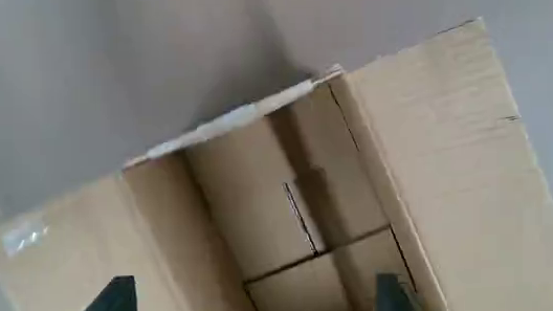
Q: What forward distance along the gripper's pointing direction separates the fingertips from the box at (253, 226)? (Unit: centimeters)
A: 41.3 centimetres
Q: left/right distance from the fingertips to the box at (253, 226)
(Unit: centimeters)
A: left 3.3 centimetres
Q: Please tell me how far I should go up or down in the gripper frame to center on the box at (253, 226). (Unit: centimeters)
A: down 12.6 centimetres
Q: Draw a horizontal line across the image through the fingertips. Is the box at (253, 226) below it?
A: no
